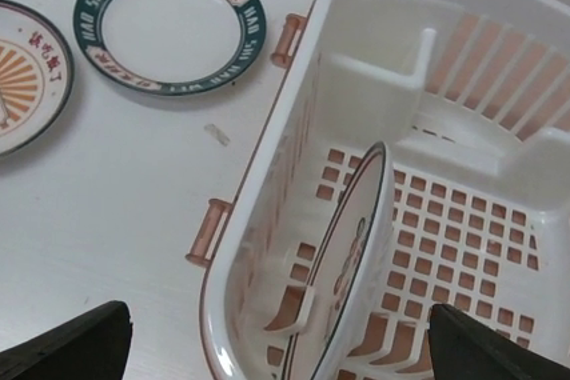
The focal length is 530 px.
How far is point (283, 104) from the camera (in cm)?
35.6
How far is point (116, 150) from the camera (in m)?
0.509
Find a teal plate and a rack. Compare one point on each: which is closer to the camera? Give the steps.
Teal plate: at (168, 23), depth ≈ 56.6 cm
Rack: at (493, 6), depth ≈ 44.6 cm
Depths: 44.6 < 56.6
Closer to the camera: rack
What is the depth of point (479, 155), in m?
0.522
